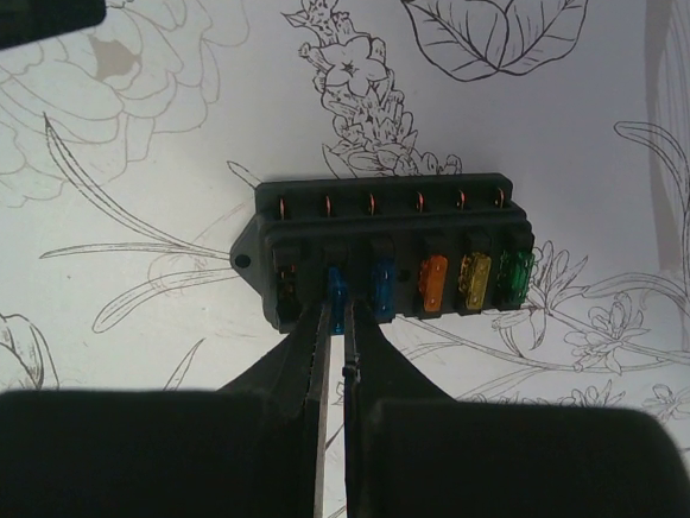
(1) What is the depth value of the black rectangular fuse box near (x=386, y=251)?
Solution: 15.0 cm
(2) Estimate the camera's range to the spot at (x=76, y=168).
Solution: 14.8 cm
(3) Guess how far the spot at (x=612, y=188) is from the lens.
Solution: 19.2 cm
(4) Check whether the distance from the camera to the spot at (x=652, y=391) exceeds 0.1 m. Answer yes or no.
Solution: yes
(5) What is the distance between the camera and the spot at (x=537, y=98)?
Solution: 16.8 cm
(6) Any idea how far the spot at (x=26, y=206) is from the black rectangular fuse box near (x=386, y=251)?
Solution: 11.8 cm
